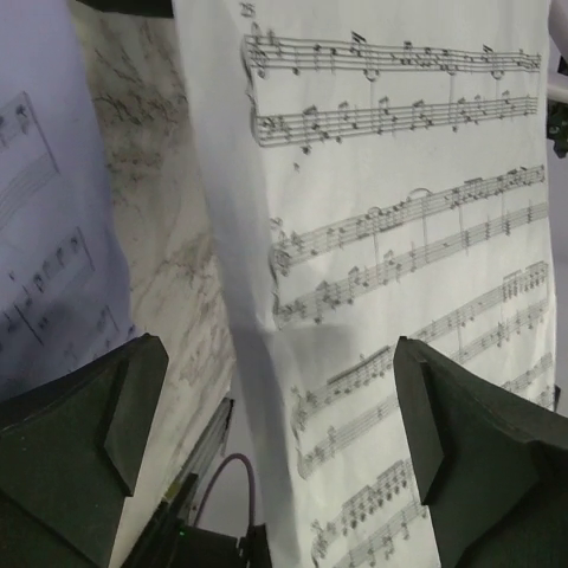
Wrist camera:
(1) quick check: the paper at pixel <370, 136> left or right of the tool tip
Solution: Right
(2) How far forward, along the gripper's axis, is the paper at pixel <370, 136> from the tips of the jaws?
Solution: Approximately 2in
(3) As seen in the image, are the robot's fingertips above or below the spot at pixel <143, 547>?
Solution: Above
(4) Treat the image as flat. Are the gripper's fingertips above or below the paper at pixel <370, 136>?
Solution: Below
